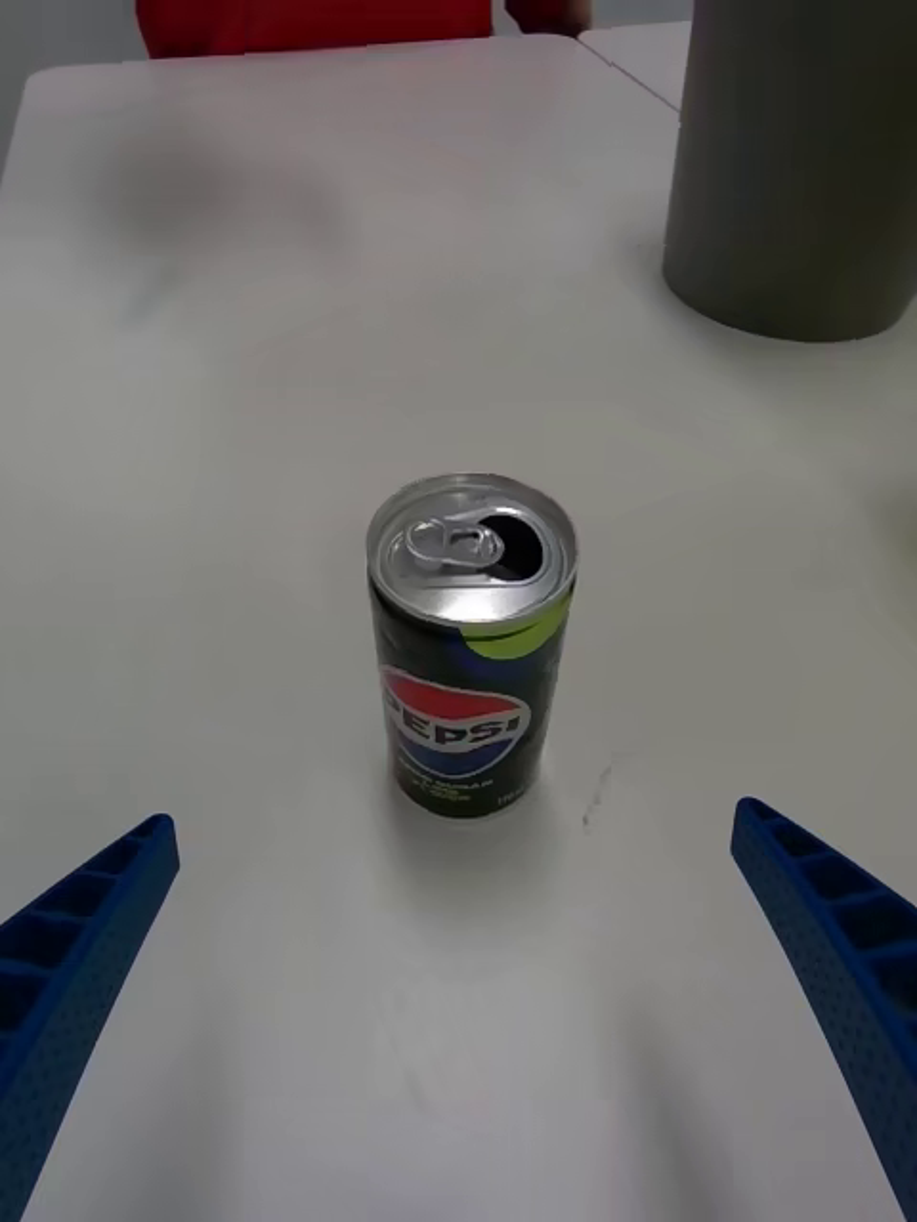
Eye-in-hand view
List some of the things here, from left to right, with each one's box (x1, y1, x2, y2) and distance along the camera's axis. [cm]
1. black pepsi can: [367, 474, 579, 819], 17.8 cm
2. dark gray cylindrical container: [663, 0, 917, 342], 38.5 cm

